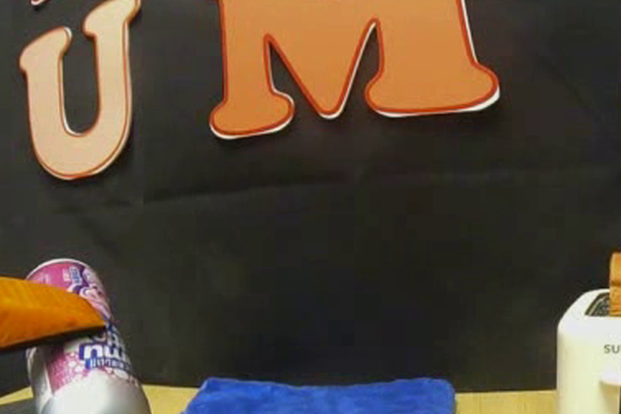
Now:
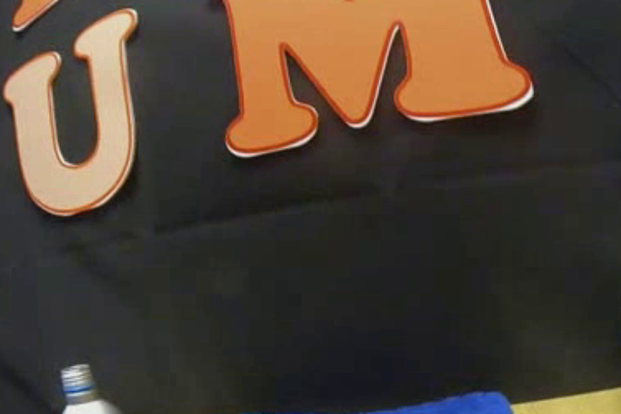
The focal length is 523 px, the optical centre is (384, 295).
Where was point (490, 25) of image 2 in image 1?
[463, 26]
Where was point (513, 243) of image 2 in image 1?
[468, 239]
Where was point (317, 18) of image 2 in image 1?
[300, 12]
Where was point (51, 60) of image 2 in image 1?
[63, 35]
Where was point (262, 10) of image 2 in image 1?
[251, 2]
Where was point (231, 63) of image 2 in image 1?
[220, 50]
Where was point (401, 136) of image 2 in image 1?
[370, 129]
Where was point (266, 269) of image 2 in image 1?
[239, 246]
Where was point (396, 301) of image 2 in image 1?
[354, 285]
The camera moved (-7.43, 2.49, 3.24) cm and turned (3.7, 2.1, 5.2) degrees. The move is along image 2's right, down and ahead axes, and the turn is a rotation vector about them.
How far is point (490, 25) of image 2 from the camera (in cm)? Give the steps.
Same point in image 1: (463, 26)
Lens distortion: too large to triangulate
Depth by eye ≈ 50.7 cm
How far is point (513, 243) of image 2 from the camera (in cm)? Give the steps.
Same point in image 1: (468, 239)
Lens distortion: too large to triangulate
Depth by eye ≈ 57.5 cm
